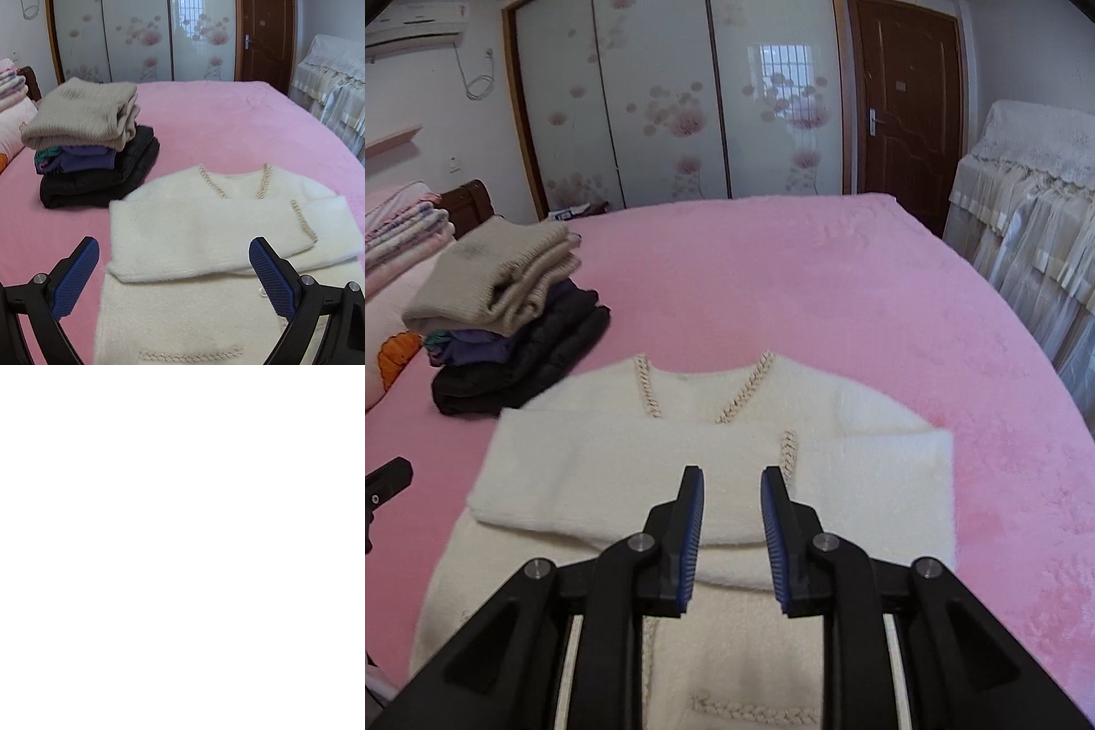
Operator: Work out whether the wardrobe doors located at (139, 28) or the braided cuff located at (305, 224) is the more distant one.
[A] the wardrobe doors
[B] the braided cuff
Robot: [A]
Operator: Work out whether the white fluffy cardigan located at (204, 224) or the bed located at (235, 121) is the more distant one.
[A] the white fluffy cardigan
[B] the bed
Robot: [B]
Operator: Work out whether the spot at (80, 323) or the spot at (85, 33) is the more distant one.
[A] the spot at (85, 33)
[B] the spot at (80, 323)
Robot: [A]
Operator: Work out whether the spot at (225, 233) or the spot at (143, 349) is the more distant one.
[A] the spot at (143, 349)
[B] the spot at (225, 233)
Robot: [B]
Operator: Work out whether the spot at (72, 187) or the spot at (144, 349) is the more distant one.
[A] the spot at (72, 187)
[B] the spot at (144, 349)
Robot: [A]
Operator: Find the distance between the spot at (144, 349) and the braided cuff located at (305, 224).
[A] 25.7 cm
[B] 59.3 cm
[C] 39.0 cm
Robot: [C]
Operator: i need the depth for the spot at (173, 236)
[A] 35.1 cm
[B] 66.7 cm
[C] 126.8 cm
[D] 241.1 cm
Robot: [A]
